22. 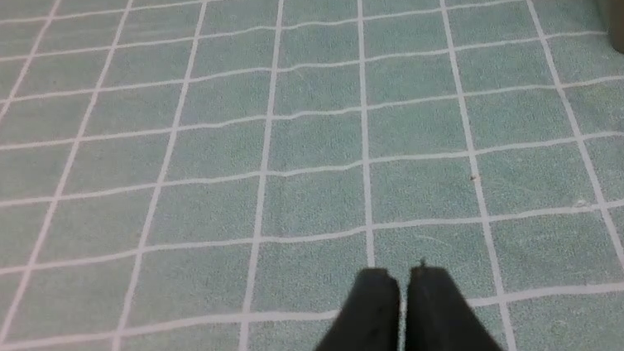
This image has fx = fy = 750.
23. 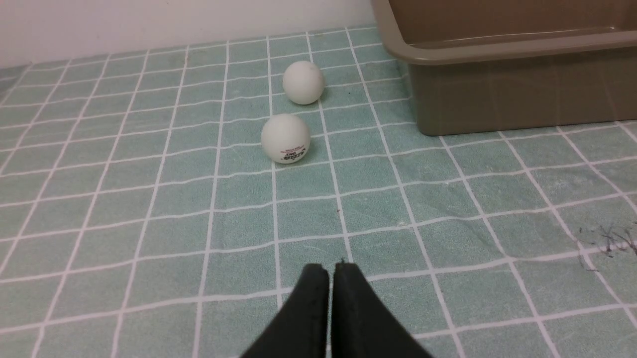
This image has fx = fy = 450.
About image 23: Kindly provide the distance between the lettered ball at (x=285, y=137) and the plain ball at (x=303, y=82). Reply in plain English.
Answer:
The distance from the lettered ball at (x=285, y=137) to the plain ball at (x=303, y=82) is 3 in.
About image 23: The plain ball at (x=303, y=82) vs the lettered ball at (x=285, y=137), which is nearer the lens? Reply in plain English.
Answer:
Comparing the plain ball at (x=303, y=82) and the lettered ball at (x=285, y=137), the smaller distance from the camera belongs to the lettered ball.
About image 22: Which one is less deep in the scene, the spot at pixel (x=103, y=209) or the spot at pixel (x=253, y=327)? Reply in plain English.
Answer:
Of the spot at pixel (x=103, y=209) and the spot at pixel (x=253, y=327), the one in front from the camera's view is the spot at pixel (x=253, y=327).
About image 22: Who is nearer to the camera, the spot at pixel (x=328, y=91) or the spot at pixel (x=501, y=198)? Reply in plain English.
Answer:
Checking the spot at pixel (x=328, y=91) against the spot at pixel (x=501, y=198), the one with less depth is the spot at pixel (x=501, y=198).
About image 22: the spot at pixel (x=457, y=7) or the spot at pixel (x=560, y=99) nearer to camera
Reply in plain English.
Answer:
Between the spot at pixel (x=457, y=7) and the spot at pixel (x=560, y=99), the one that comes first in depth is the spot at pixel (x=560, y=99).
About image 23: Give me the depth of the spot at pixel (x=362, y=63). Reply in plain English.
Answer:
From the lens, the spot at pixel (x=362, y=63) is about 19 in away.
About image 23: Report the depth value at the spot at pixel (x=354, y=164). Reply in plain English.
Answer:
The camera's distance to the spot at pixel (x=354, y=164) comes out to 14 in.
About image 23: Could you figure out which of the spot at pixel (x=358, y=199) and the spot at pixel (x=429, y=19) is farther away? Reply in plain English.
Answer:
From the camera's viewpoint, the farther of the spot at pixel (x=358, y=199) and the spot at pixel (x=429, y=19) is the spot at pixel (x=429, y=19).
